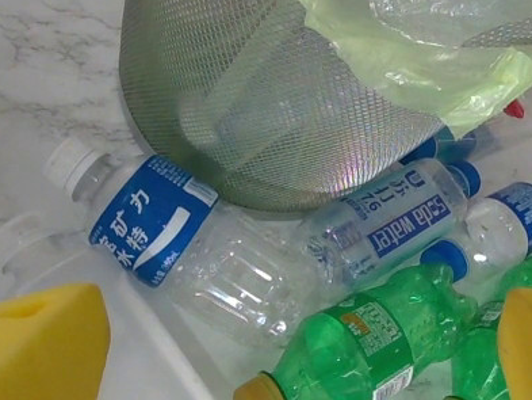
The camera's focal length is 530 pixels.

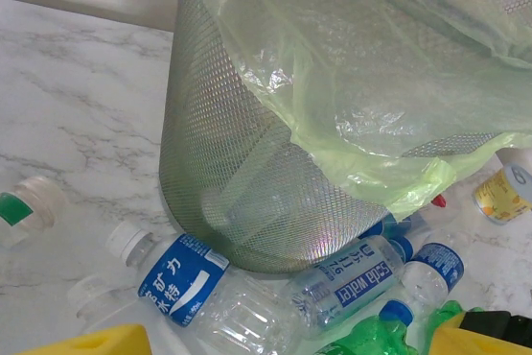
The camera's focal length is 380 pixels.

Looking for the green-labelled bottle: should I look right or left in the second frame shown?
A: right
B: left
B
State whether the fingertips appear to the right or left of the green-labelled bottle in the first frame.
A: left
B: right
A
